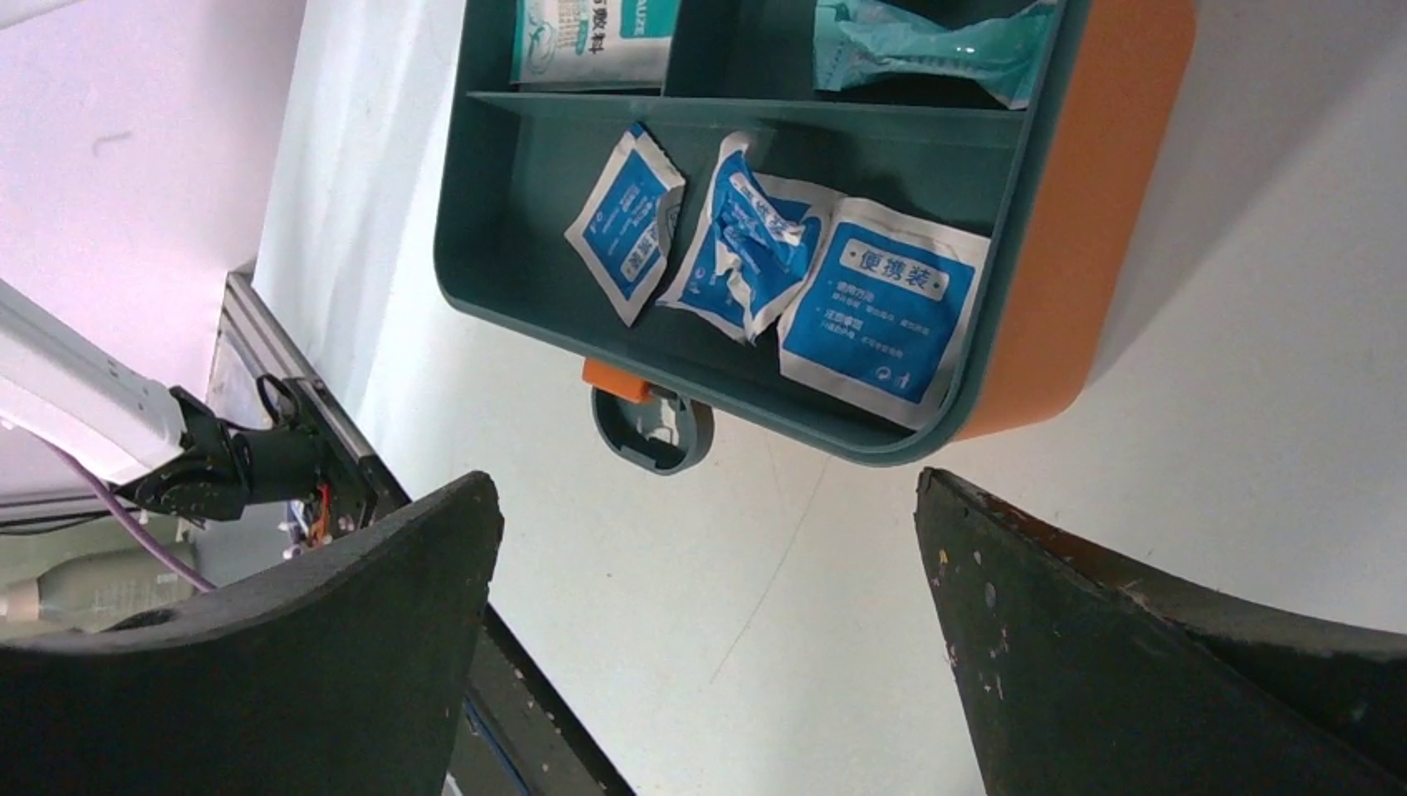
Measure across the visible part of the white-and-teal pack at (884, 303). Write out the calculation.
True size ≈ 4.9 cm
Edges: (845, 401), (918, 219)
Size in pixels = √((918 − 845)² + (401 − 219)²) = 196 px
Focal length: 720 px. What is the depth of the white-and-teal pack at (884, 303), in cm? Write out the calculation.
Distance from the camera = focal length × true size ÷ size in pixels = 720 × 4.9 ÷ 196 = 18.0 cm
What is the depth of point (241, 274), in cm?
79.2
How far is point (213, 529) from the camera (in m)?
0.830
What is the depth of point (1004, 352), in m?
0.153
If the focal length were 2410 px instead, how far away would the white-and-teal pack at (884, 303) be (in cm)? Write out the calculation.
Distance from the camera = focal length × true size ÷ size in pixels = 2410 × 4.9 ÷ 196 = 60.2 cm
